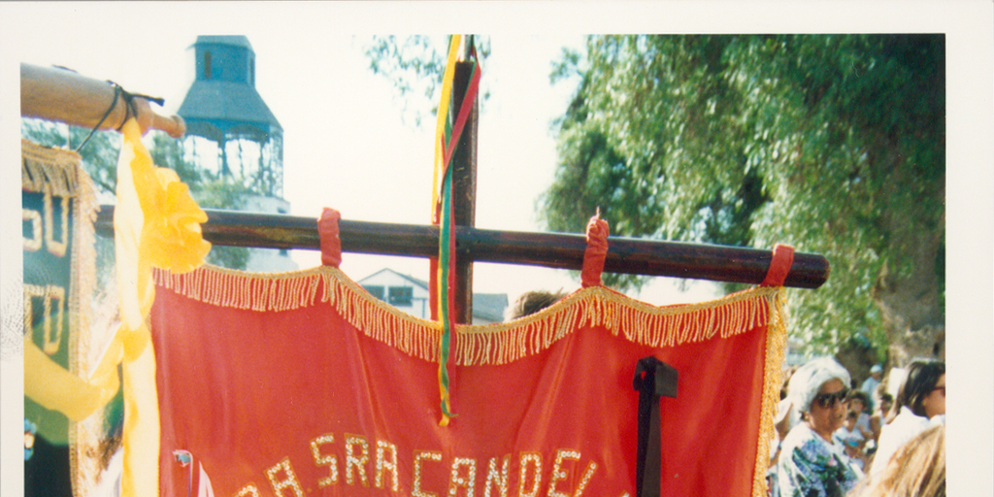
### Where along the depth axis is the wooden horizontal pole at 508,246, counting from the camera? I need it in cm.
Estimated at 107.4 centimeters.

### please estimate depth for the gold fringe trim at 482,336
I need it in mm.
1104 millimeters.

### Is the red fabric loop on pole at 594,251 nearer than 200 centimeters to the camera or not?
yep

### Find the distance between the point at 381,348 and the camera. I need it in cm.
About 111.0 centimeters.

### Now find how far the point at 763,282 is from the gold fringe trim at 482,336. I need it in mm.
Close to 461 millimeters.

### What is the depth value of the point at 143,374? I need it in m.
1.031 meters, roughly.

